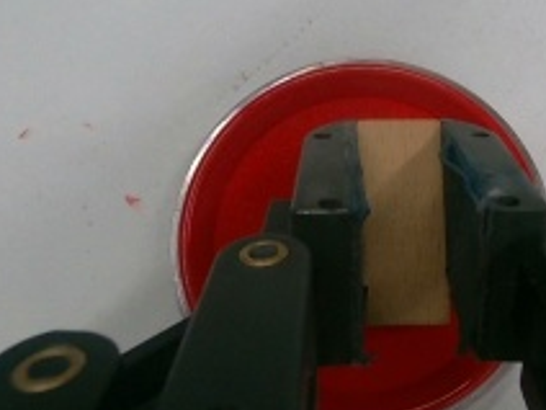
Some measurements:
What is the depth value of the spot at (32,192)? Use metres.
0.145 m
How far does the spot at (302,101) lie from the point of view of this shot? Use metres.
0.124 m
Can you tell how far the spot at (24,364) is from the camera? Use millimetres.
66 mm
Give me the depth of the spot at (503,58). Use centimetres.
13.1 cm
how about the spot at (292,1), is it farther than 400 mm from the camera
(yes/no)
No
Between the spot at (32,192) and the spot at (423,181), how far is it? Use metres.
0.096 m
